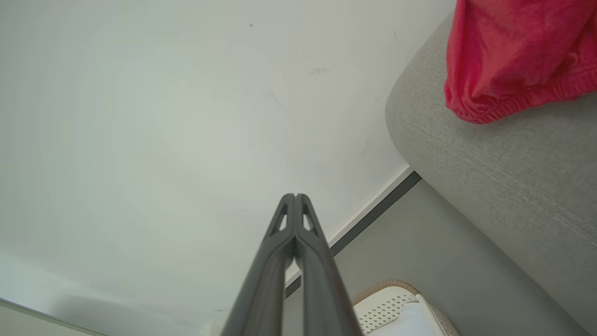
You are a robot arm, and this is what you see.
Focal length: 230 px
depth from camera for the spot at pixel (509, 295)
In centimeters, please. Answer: 38.7 centimeters from the camera.
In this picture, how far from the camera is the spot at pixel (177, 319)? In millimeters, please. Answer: Looks like 921 millimeters.
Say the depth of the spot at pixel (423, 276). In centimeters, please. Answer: I'd estimate 53.6 centimeters.
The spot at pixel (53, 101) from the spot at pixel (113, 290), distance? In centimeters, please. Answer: Straight line: 67.8 centimeters.
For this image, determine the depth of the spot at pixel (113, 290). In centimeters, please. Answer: It's about 81.7 centimeters away.
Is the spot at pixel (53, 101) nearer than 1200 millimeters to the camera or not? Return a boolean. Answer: true
